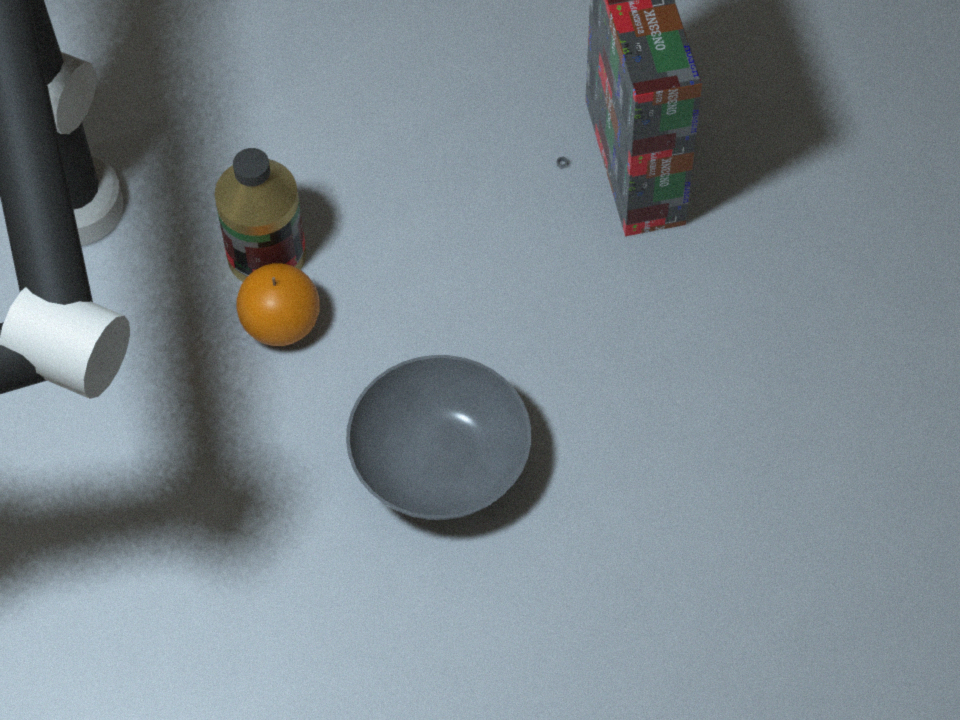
**Question:** Depth reading at the bowl at x=438, y=437? Round it.
**Answer:** 1.9 m

**Question:** What is the distance between the camera and the bottle at x=259, y=214? Round it.
**Answer:** 1.9 m

**Question:** So how far away from us is the box at x=643, y=108 in this picture? Round it.
**Answer:** 1.9 m

